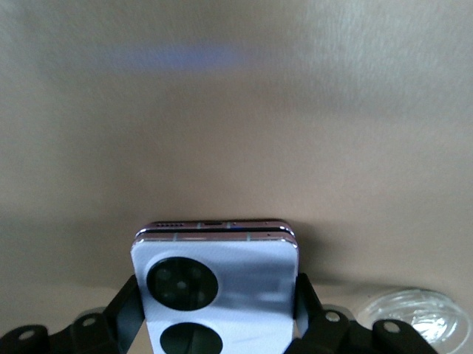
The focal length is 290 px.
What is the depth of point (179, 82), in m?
0.105
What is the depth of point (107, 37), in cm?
9.8
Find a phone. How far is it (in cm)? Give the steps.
Location: (216, 279)
Opposite edges: (139, 288), (294, 286)
Size in pixels = √((294 − 139)² + (288 − 286)²) = 155 px
True size ≈ 7.2 cm
Distance = focal length × true size / size in pixels = 290 × 7.2 / 155 = 13.5 cm
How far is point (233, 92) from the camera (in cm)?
10.6
